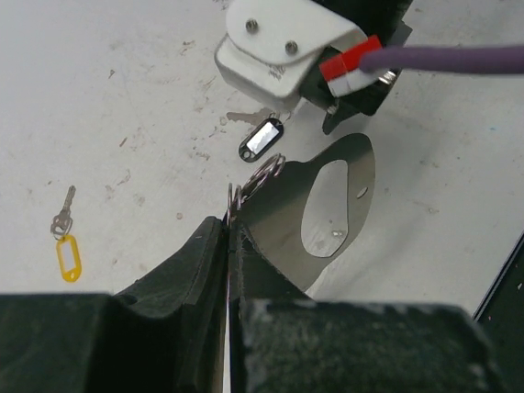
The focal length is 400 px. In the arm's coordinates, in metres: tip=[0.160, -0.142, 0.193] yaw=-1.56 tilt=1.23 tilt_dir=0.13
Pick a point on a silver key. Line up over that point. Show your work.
Silver key: at (63, 221)
Going straight down, the gripper lands at: (306, 275)
Error right in the picture ≈ -0.249 m
Error up in the picture ≈ 0.058 m
Picture right, in the arm's axes = (cos(yaw), sin(yaw)) = (cos(-1.56), sin(-1.56)) = (0.011, -1.000)
Picture up, in the arm's axes = (-sin(yaw), cos(yaw)) = (1.000, 0.011)
Move = error right × picture right + error up × picture up = -0.249 × (0.011, -1.000) + 0.058 × (1.000, 0.011) = (0.055, 0.250) m
New position = tip + move = (0.160, -0.142) + (0.055, 0.250) = (0.215, 0.108) m
Length of the move = √(0.055² + 0.250²) = 0.256 m
Already lined up (within 0.02 m)? 0.256 ≥ 0.02, so no
